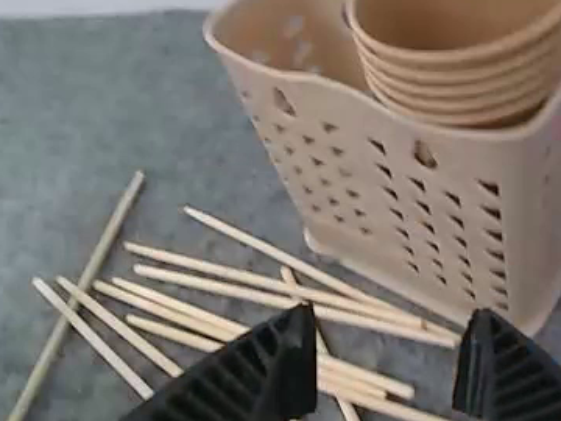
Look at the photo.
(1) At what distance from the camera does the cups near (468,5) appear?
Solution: Its depth is about 27.2 cm.
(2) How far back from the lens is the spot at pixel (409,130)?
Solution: Its depth is about 23.9 cm.
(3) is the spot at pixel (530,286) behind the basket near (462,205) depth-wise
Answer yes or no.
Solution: yes
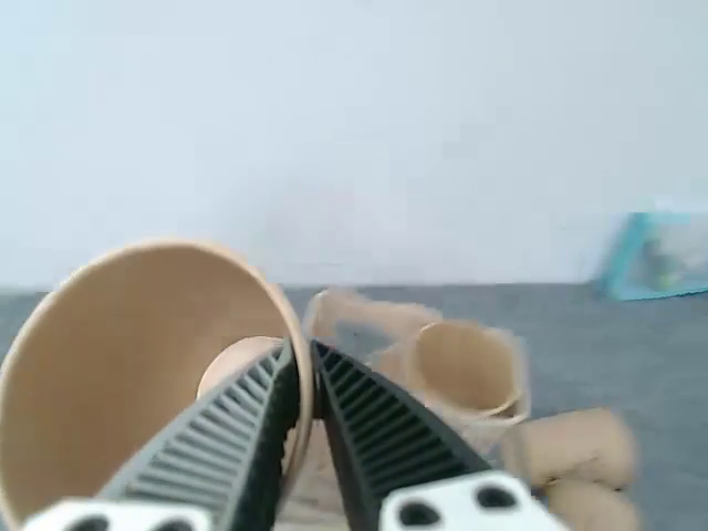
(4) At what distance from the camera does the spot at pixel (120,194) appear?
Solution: Its depth is about 47.1 cm.
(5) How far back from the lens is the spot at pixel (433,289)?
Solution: Its depth is about 62.3 cm.
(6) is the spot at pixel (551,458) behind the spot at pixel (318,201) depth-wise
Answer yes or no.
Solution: no
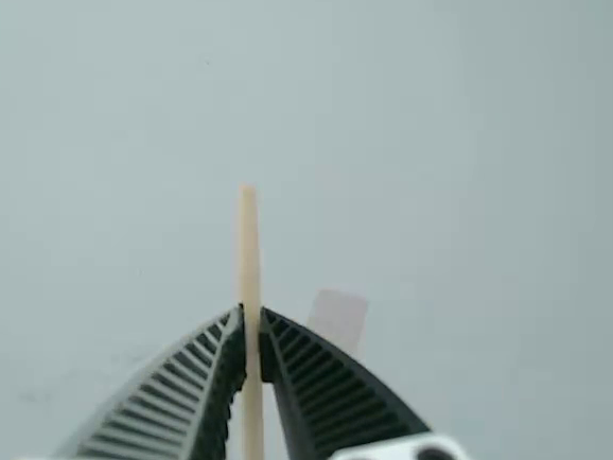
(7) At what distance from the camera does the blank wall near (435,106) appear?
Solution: Its depth is about 54.3 cm.
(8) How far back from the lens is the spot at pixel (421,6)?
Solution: Its depth is about 56.2 cm.
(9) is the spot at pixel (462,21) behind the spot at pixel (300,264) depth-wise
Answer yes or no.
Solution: yes
